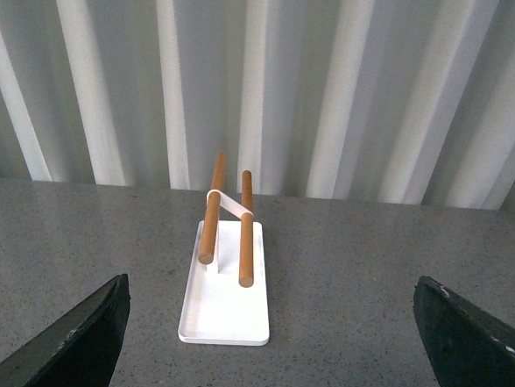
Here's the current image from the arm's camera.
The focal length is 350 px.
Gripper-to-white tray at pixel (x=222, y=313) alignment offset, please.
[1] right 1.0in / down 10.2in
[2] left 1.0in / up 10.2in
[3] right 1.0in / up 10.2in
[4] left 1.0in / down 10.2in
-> 4
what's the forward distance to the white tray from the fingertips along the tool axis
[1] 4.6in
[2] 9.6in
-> 2
